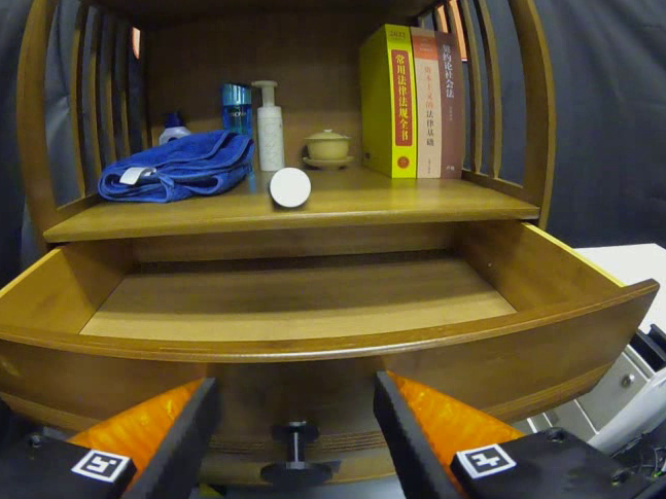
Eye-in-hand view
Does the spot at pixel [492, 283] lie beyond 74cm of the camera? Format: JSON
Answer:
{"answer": false}
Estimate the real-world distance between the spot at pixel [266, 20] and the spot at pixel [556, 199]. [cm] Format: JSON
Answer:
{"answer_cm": 106.1}
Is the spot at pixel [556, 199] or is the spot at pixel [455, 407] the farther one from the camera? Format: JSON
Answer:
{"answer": "spot at pixel [556, 199]"}
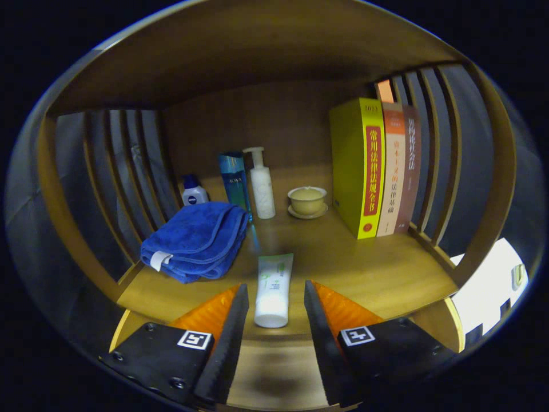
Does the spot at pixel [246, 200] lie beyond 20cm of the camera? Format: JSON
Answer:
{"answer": true}
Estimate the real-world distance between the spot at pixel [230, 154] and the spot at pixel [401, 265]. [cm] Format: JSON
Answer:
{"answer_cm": 41.5}
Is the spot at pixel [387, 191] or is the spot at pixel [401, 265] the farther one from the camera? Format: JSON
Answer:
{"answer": "spot at pixel [387, 191]"}
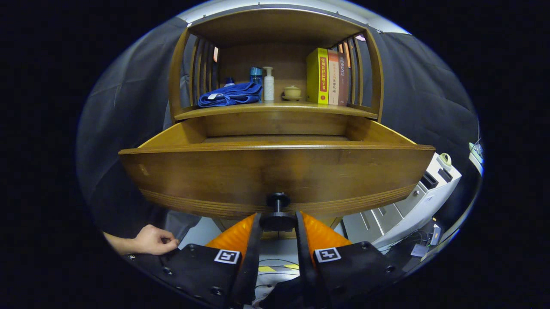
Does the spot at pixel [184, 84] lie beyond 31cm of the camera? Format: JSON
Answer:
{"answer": true}
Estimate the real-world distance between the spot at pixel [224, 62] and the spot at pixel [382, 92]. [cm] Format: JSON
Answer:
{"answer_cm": 71.7}
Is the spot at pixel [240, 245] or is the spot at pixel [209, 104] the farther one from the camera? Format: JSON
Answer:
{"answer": "spot at pixel [209, 104]"}
